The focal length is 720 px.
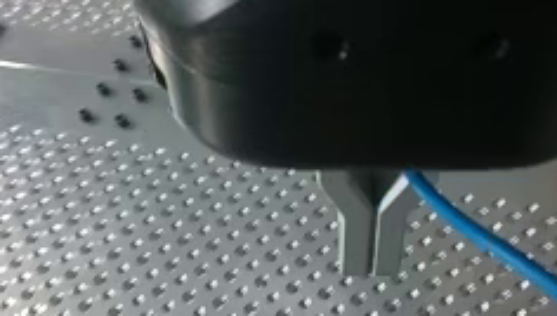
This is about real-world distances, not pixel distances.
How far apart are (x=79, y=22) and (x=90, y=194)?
0.680 feet

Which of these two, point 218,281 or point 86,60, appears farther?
point 86,60

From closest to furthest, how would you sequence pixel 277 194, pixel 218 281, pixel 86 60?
1. pixel 218 281
2. pixel 277 194
3. pixel 86 60

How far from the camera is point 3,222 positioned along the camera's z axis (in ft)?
1.61

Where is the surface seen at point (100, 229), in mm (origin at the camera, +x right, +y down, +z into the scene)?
(-118, 48, 480)

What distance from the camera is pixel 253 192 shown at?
1.587 ft

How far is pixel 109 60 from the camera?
23.69 inches

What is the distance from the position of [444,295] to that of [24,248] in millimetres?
270

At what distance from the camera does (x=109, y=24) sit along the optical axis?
2.092 ft

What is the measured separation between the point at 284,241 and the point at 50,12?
1.128 ft

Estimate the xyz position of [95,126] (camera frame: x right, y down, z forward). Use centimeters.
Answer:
(-13.6, -2.3, 54.8)

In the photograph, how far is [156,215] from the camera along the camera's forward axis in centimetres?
47.7

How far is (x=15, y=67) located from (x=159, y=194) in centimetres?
20.5

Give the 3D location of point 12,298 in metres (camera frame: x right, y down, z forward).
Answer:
(-0.163, 0.087, 0.446)

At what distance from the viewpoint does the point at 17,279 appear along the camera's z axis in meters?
0.46

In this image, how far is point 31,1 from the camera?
2.223 ft

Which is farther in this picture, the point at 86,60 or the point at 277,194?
the point at 86,60

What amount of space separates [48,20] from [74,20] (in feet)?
0.08

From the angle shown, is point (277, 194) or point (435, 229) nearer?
point (435, 229)

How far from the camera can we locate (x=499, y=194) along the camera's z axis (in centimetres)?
45.2

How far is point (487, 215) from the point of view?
17.37 inches

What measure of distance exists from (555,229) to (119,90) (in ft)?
1.12

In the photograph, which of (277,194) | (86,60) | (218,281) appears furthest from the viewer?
(86,60)
